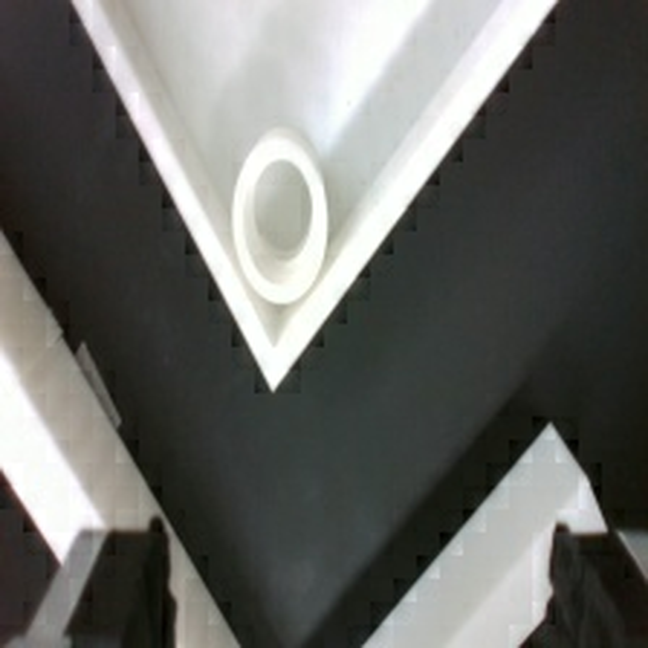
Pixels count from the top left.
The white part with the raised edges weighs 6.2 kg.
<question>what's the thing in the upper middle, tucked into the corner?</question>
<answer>a white ring or short tube</answer>
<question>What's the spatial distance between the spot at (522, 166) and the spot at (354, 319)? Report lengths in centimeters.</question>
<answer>8.1 centimeters.</answer>
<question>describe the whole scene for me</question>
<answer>A white, shallow tray-like part with raised edges points its corner down from the top of the view, with a round hollow white piece in that corner. It's over a dark, plain surface, with pale strips at the lower left and lower right. Dark gripper fingertips show at both bottom corners.</answer>
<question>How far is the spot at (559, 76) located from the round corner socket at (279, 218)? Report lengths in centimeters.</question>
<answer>12.3 centimeters.</answer>
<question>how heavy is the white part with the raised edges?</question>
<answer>6.2 kg</answer>
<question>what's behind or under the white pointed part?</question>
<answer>a dark, plain surface</answer>
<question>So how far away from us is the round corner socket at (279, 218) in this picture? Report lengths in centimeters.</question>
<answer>19.7 centimeters.</answer>
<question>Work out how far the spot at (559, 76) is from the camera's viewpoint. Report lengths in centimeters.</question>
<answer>19.2 centimeters.</answer>
